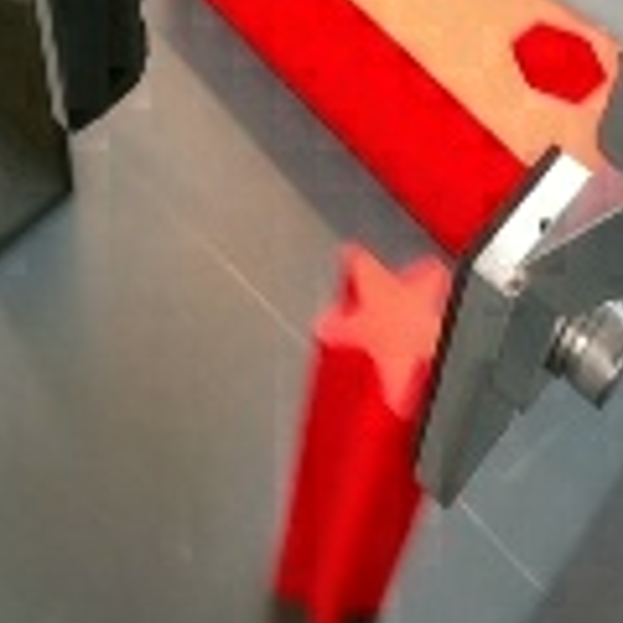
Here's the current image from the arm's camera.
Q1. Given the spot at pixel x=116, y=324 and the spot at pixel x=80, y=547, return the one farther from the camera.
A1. the spot at pixel x=116, y=324

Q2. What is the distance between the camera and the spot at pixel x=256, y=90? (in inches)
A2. 14 inches

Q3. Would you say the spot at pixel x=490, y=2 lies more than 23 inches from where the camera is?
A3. no

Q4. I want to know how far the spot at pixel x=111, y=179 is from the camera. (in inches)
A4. 13 inches

